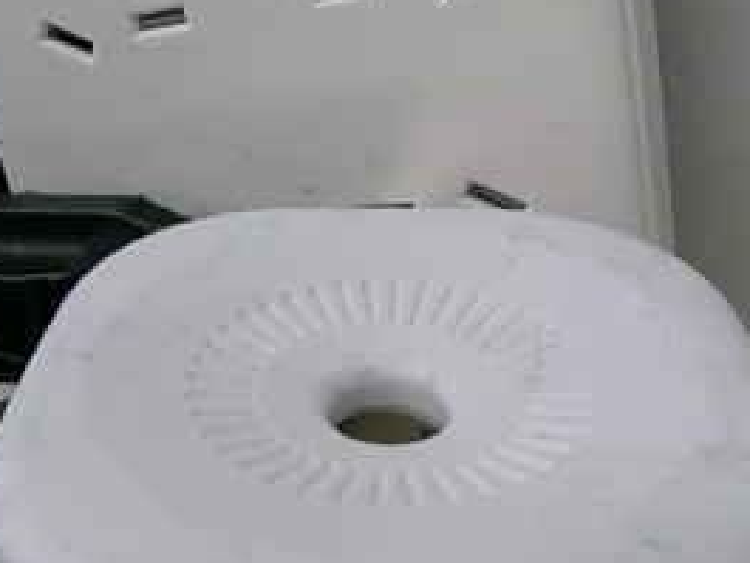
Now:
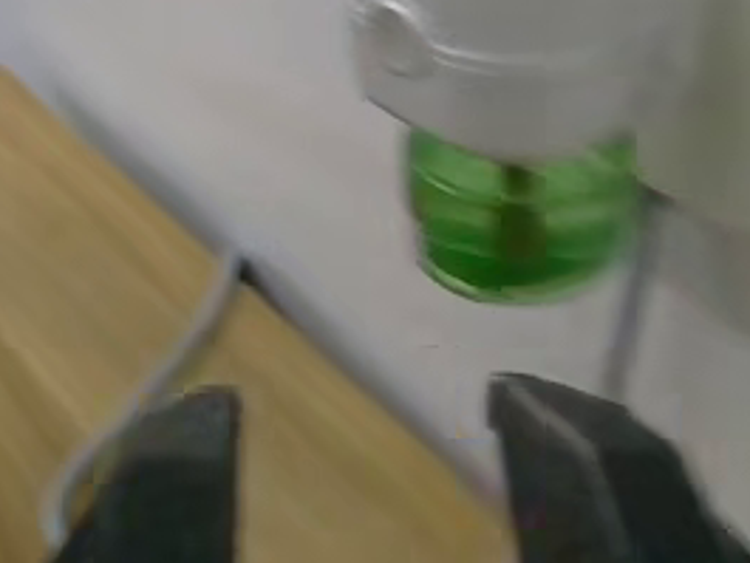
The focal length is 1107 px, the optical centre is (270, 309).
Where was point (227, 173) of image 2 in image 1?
hidden
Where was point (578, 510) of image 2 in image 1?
on the gripper
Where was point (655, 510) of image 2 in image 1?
on the gripper
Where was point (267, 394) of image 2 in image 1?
out of view
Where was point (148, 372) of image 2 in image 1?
out of view
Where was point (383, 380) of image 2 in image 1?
out of view
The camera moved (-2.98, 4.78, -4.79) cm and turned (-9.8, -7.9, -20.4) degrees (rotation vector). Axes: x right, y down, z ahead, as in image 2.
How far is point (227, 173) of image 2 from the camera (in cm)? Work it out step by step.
In image 1: hidden, so can't triangulate
Depth ≈ 55.2 cm
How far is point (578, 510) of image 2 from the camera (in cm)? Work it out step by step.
In image 1: it moves with the camera, so can't triangulate
Depth ≈ 7.8 cm
